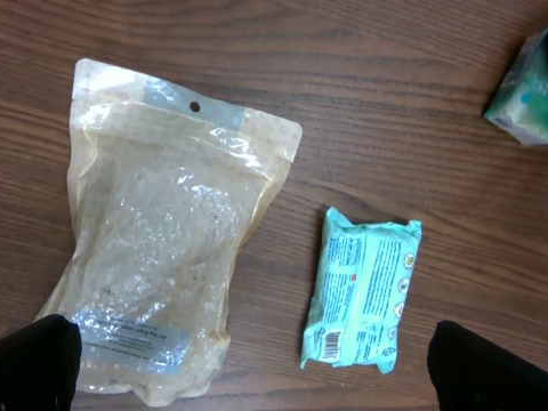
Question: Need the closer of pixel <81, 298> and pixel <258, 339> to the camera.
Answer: pixel <81, 298>

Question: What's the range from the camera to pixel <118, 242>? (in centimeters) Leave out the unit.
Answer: 23.5

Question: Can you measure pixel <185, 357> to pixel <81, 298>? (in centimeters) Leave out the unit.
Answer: 8.2

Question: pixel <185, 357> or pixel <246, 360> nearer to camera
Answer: pixel <185, 357>

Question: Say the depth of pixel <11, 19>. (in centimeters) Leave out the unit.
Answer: 24.6

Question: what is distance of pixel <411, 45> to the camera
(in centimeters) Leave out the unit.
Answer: 30.4

